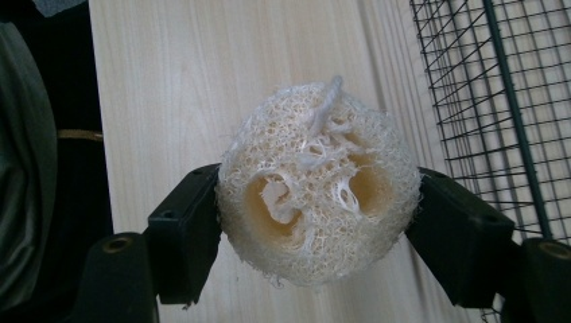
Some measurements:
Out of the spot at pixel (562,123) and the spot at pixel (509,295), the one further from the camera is the spot at pixel (562,123).
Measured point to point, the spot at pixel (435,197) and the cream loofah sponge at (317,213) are 3.3 centimeters apart.
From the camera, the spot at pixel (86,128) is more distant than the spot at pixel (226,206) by 25.2 centimeters.
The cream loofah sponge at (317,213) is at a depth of 7.8 centimeters.
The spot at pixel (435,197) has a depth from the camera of 8.0 centimeters.
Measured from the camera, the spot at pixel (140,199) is 21.4 centimeters away.
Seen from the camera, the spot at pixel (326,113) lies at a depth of 7.7 centimeters.
